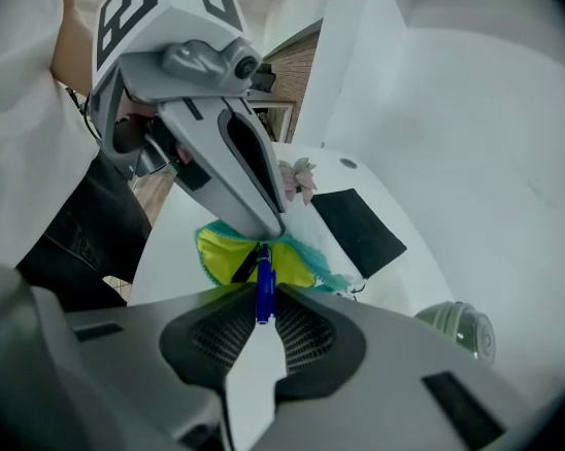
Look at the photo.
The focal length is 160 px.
Query: Is it more than 0.068 metres from the camera to the blue pen located at 265,280?
Result: yes
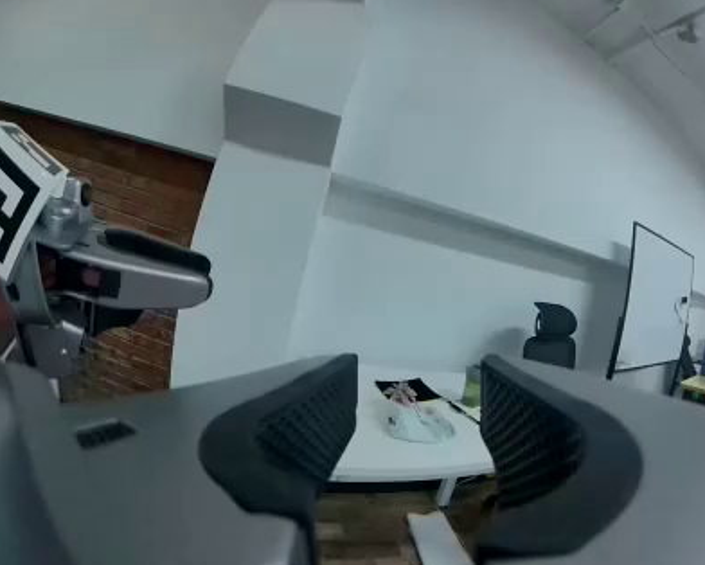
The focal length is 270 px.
Query: Is it more than 1.4 metres from the camera to the pouch located at 418,421?
Result: no
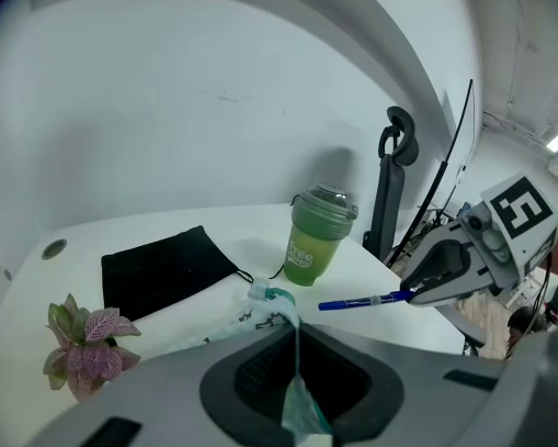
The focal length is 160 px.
Query: Is it more than 0.6 metres from the camera to the surface at 435,143?
Result: yes
